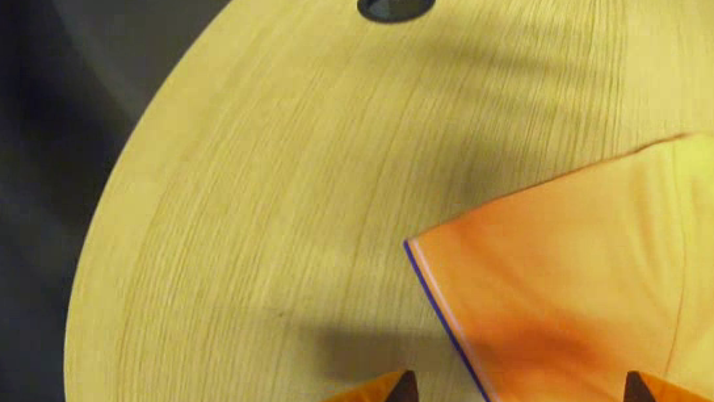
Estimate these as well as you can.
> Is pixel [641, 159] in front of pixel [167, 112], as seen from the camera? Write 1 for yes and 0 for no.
1
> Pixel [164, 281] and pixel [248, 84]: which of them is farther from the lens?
pixel [248, 84]
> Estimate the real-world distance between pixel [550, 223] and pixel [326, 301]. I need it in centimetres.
12.4
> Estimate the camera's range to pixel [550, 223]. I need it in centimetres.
19.6
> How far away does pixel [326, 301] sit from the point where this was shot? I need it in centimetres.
21.0
